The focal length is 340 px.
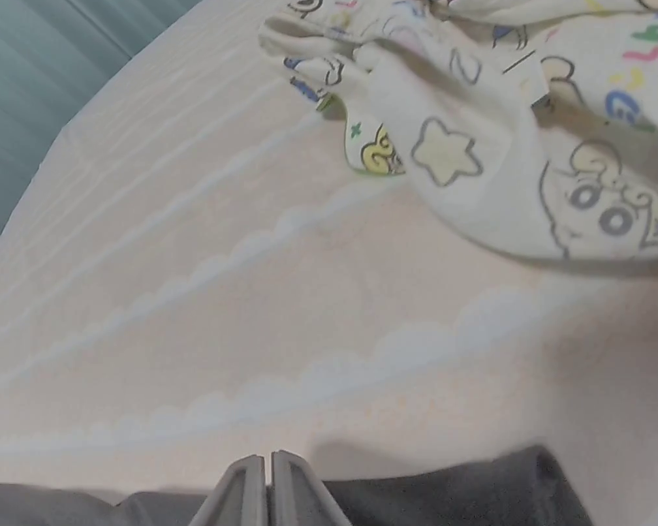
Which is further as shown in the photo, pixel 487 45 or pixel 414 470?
pixel 487 45

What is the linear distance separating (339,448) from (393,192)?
4.04 inches

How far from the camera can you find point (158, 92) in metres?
0.414

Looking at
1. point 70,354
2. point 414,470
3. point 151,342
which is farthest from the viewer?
point 70,354

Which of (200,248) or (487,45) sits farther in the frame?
(200,248)

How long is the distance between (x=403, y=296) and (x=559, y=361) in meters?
0.054

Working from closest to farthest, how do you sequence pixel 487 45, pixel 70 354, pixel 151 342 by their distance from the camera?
1. pixel 487 45
2. pixel 151 342
3. pixel 70 354

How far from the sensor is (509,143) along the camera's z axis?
9.2cm

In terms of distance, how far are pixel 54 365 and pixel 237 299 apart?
187 mm

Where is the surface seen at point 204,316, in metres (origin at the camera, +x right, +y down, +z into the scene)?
(-0.061, 0.026, 0.157)

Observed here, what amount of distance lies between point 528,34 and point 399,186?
0.081 metres

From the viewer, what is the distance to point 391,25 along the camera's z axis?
11.9 cm

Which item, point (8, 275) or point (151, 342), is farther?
point (8, 275)

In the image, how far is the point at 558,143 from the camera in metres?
0.098

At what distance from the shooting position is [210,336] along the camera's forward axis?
5.87 inches

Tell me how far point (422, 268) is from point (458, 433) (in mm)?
57

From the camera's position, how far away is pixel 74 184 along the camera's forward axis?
16.51 inches

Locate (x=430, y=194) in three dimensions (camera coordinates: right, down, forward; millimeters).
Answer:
(34, -23, 114)

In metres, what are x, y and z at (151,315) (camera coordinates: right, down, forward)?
(-0.102, 0.030, 0.176)

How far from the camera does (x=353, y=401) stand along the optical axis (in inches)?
4.28

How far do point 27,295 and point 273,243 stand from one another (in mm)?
362

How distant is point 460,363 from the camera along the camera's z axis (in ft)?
0.333

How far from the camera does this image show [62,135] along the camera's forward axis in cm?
90.9
